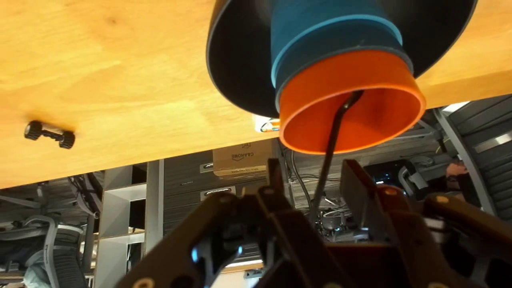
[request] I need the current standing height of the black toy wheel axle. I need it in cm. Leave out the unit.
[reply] 1.7
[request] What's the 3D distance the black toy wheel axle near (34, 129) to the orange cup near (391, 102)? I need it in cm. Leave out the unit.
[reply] 38.0
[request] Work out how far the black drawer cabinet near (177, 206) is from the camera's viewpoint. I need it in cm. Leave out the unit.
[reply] 168.1
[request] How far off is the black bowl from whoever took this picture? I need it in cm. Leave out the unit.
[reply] 24.5
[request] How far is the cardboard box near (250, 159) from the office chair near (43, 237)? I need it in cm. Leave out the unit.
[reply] 211.9
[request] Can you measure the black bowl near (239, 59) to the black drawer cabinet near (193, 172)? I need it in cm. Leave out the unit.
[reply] 156.5
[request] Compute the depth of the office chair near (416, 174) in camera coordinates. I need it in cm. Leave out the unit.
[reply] 179.8
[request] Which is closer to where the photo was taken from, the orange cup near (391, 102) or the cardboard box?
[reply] orange cup
